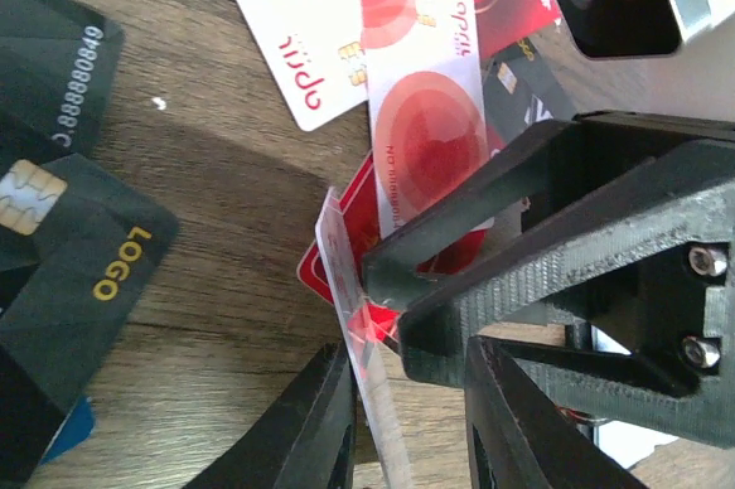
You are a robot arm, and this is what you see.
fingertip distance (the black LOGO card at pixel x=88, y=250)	6.5 centimetres
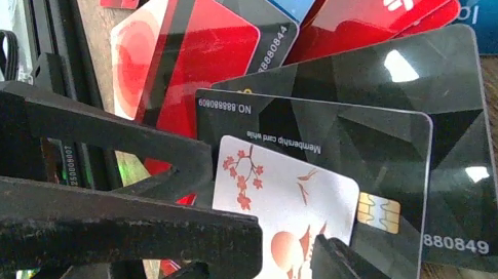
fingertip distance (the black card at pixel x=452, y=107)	6.7 centimetres
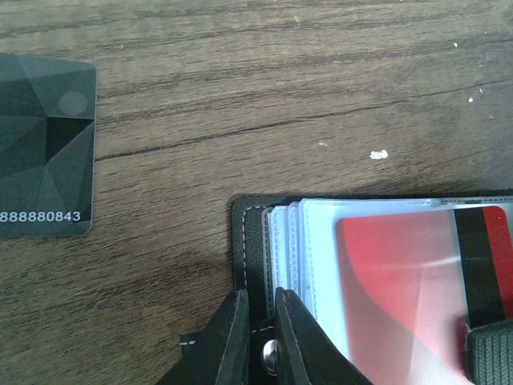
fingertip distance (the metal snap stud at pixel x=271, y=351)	1.3 centimetres
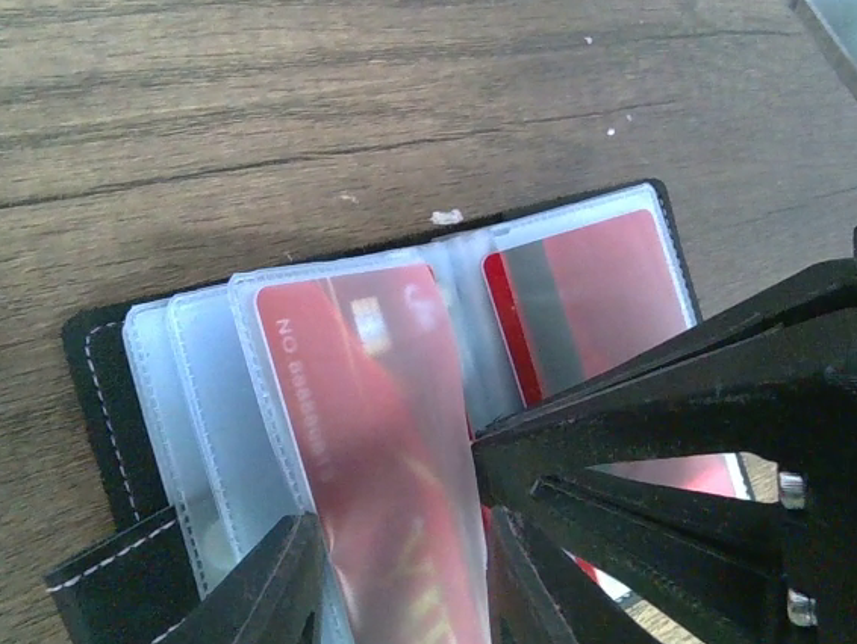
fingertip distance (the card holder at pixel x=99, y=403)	6.5 centimetres
